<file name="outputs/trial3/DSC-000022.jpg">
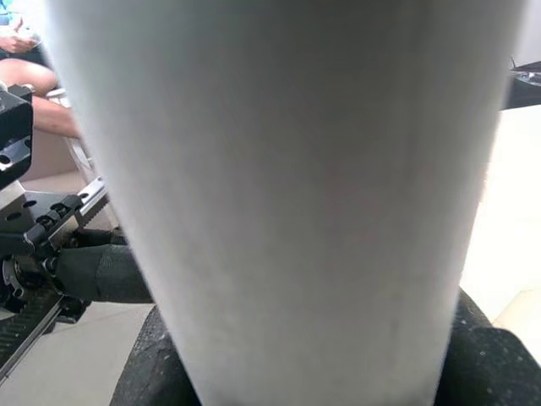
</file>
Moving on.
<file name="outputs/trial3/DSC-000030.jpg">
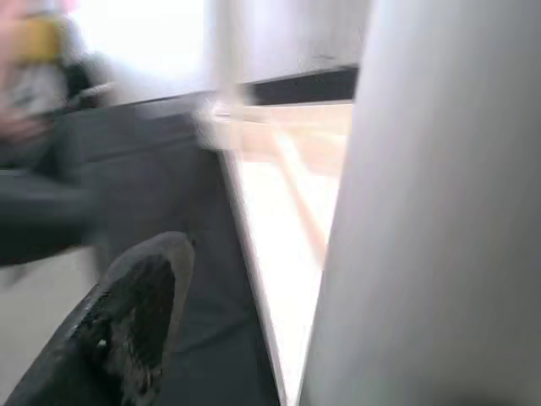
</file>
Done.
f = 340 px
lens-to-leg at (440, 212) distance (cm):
5
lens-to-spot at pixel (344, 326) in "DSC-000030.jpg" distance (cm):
6
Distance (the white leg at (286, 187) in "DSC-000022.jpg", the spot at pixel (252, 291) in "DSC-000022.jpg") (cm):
2
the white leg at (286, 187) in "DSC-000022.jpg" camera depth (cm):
5
